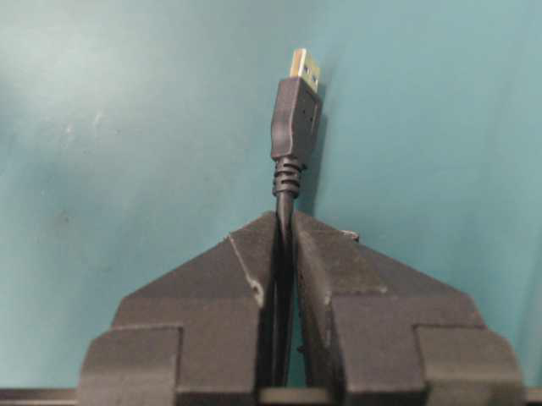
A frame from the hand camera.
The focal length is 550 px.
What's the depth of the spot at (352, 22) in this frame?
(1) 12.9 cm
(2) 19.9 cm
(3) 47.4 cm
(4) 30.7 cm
(2) 19.9 cm
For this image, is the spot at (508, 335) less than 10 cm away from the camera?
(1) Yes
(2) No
(2) No
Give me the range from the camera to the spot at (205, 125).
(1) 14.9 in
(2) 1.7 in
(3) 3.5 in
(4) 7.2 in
(4) 7.2 in
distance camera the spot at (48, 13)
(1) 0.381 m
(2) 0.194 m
(2) 0.194 m
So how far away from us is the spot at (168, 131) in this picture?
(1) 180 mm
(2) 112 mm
(1) 180 mm
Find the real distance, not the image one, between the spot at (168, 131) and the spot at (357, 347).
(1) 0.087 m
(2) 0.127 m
(2) 0.127 m
